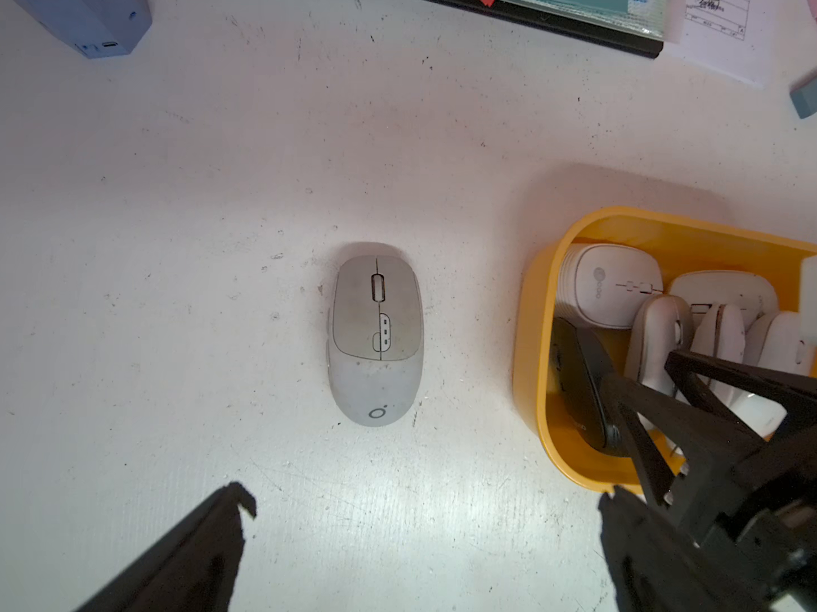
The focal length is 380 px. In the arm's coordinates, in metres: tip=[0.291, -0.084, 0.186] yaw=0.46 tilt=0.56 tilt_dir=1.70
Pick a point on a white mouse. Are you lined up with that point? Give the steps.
White mouse: pixel (376, 309)
Where the gripper would land: (377, 398)
Gap right in the picture ≈ 0.000 m
Gap up in the picture ≈ 0.052 m
Picture right, in the arm's axes = (cos(yaw), sin(yaw)) = (cos(0.46), sin(0.46)) = (0.896, 0.444)
Picture up, in the arm's axes = (-sin(yaw), cos(yaw)) = (-0.444, 0.896)
Move = gap right · picture right + gap up · picture up = 0.000 · (0.896, 0.444) + 0.052 · (-0.444, 0.896) = (-0.023, 0.047) m
New position = tip + move = (0.291, -0.084) + (-0.023, 0.047) = (0.268, -0.037) m
Length of the move = √((-0.023)² + 0.047²) = 0.052 m
Lined up (within 0.02 m)? 0.052 ≥ 0.02, so no
